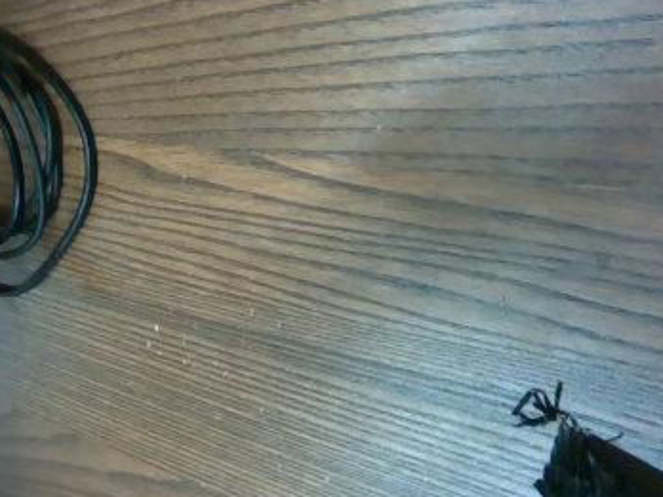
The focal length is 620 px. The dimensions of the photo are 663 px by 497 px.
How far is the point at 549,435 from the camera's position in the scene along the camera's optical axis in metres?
0.216

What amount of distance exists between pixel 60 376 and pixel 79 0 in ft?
0.624

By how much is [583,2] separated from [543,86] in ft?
0.078

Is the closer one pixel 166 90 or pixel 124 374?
pixel 166 90

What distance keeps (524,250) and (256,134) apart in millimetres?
100

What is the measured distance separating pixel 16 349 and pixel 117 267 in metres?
0.102

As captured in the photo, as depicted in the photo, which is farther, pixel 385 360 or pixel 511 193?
pixel 385 360

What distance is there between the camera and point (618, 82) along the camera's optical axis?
0.178 m

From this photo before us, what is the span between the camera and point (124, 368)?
0.291m

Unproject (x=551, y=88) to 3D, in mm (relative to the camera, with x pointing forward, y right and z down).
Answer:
(185, 62, -46)

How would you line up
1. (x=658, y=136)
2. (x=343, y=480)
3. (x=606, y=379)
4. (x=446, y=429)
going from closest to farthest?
1. (x=658, y=136)
2. (x=606, y=379)
3. (x=446, y=429)
4. (x=343, y=480)

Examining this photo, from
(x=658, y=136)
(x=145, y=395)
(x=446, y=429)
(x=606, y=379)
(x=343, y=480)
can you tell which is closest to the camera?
(x=658, y=136)

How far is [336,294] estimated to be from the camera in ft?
0.763

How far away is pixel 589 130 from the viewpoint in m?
0.184

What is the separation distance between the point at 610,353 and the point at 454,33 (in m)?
0.108

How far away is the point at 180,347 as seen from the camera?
0.272 metres

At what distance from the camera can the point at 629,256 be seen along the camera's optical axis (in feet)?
0.623

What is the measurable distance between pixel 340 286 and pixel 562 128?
9.1 centimetres

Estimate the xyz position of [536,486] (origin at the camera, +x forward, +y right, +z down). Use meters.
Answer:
(0.223, 0.069, 0.081)

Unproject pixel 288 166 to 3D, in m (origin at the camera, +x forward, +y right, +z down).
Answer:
(0.225, -0.016, -0.030)

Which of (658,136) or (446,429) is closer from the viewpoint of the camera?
(658,136)

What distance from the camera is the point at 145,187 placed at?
0.834 ft

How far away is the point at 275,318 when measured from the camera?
0.809ft
